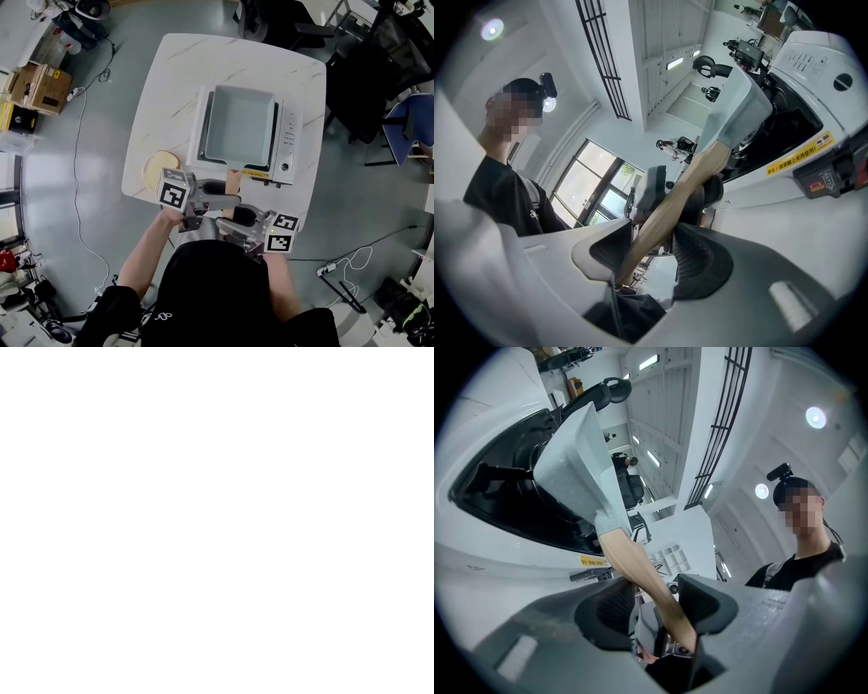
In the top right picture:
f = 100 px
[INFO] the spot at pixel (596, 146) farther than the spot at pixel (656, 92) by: 0.53 m.
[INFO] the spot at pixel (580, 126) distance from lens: 3.21 m.
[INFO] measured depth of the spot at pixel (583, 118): 3.21 m.
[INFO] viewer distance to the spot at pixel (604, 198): 3.07 m.
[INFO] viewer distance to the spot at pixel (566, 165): 3.32 m.
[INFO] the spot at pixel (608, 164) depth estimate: 3.36 m.
